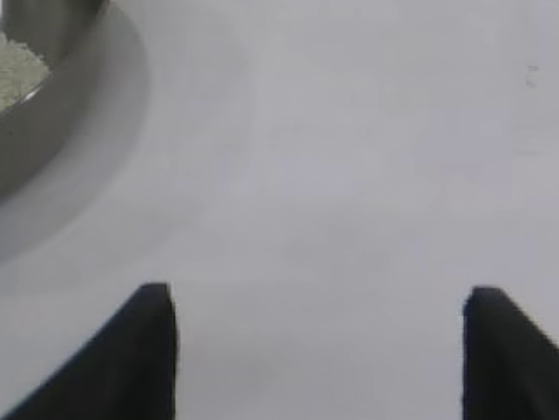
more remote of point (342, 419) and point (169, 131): point (169, 131)
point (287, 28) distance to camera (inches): 18.1
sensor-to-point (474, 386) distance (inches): 4.5
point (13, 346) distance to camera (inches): 14.3
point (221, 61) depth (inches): 17.7
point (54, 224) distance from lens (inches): 15.6
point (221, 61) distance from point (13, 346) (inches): 6.7
